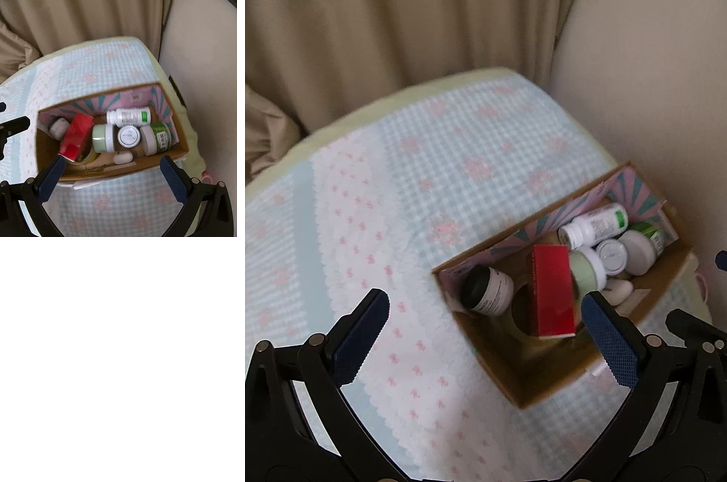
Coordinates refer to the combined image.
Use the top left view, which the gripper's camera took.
how wide is the white bottle at column 130, row 116, more than 0.8 inches?
Yes
Distance from the cardboard box at column 50, row 145 to the red carton at column 77, row 134, in inches?
4.3
What's the span of the white bottle at column 130, row 116 along its longest direction, in inches?
4.2
The white bottle at column 130, row 116 — depth, in inches?
10.1
The cardboard box at column 50, row 145 — depth, in inches?
10.2
